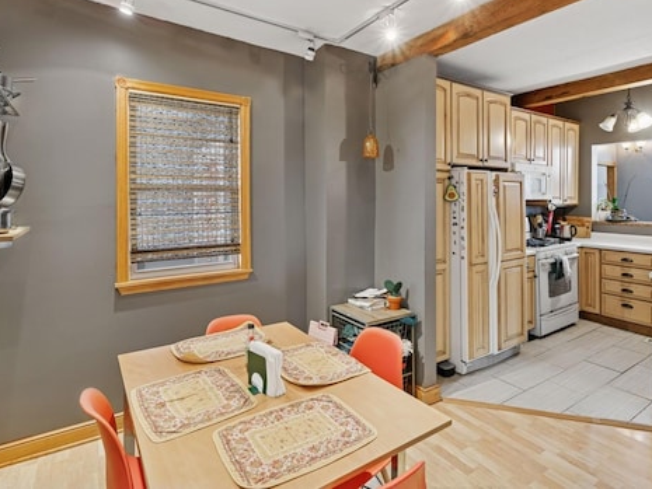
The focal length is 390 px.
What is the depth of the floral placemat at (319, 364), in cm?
173.5
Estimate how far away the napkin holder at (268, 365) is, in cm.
149.7
